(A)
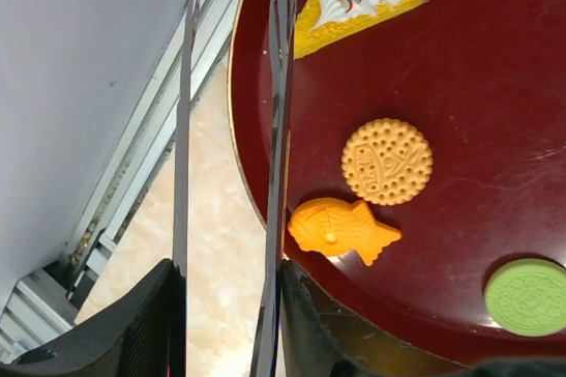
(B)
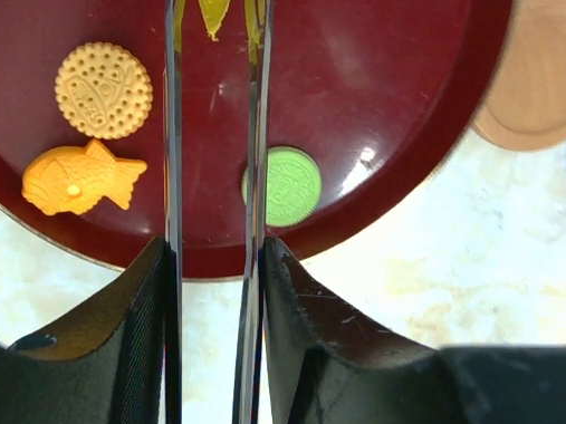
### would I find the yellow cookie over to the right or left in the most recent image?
left

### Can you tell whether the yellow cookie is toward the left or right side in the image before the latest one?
right

